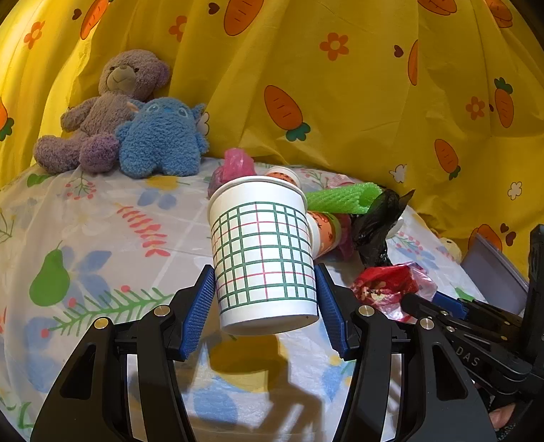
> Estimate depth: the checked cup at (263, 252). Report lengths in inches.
4 in
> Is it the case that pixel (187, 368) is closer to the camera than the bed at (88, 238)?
yes
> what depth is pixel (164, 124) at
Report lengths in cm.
35 cm
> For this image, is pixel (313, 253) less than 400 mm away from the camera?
yes
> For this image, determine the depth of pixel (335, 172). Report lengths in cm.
57 cm
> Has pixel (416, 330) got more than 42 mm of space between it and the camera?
yes
